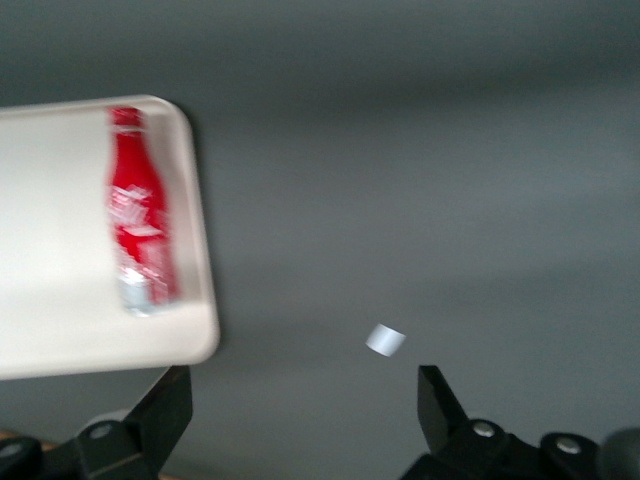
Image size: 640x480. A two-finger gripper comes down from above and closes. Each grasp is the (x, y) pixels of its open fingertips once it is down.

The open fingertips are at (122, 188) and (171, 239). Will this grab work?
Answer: No

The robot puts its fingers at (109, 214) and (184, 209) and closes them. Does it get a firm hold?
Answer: Yes

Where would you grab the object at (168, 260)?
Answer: [[104, 220], [190, 209]]

